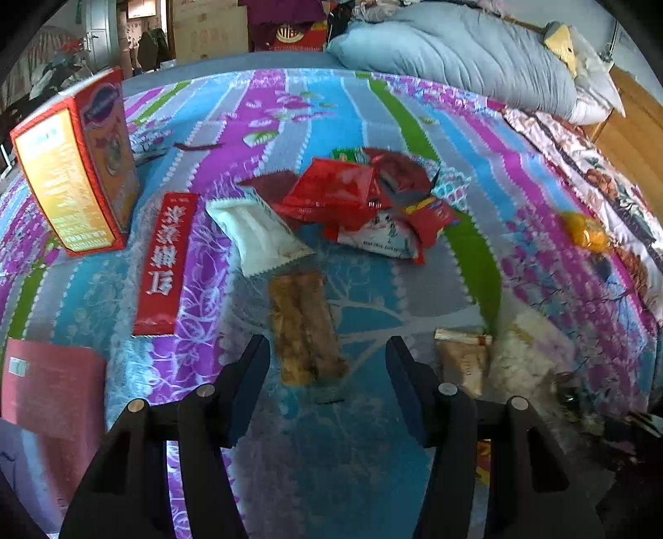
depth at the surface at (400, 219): 183 mm
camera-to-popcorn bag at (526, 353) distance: 128 mm
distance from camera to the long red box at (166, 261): 148 mm
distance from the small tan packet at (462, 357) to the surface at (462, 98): 701 mm
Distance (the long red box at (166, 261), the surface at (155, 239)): 26 mm
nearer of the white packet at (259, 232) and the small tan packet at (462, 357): The small tan packet
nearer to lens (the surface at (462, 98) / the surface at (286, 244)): The surface at (286, 244)
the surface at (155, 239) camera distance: 156 mm
